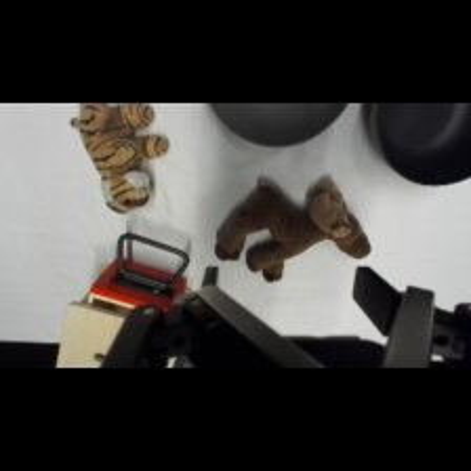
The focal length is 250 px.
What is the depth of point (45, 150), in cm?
35.0
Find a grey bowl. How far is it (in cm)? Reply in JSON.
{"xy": [276, 120], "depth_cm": 33.0}
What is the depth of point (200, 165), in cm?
36.2
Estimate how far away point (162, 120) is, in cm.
33.9
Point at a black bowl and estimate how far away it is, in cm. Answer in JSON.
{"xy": [421, 141], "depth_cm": 35.1}
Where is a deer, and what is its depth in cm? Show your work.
Position in the image: (289, 230)
Endpoints: (215, 244), (347, 208)
Size in the image = √((347 - 215)² + (244 - 208)²) = 137 px
Physical size ≈ 19.1 cm
Distance = focal length × physical size / size in the image = 250 × 19.1 / 137 = 34.9 cm
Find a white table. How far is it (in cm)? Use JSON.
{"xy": [43, 211], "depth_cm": 38.3}
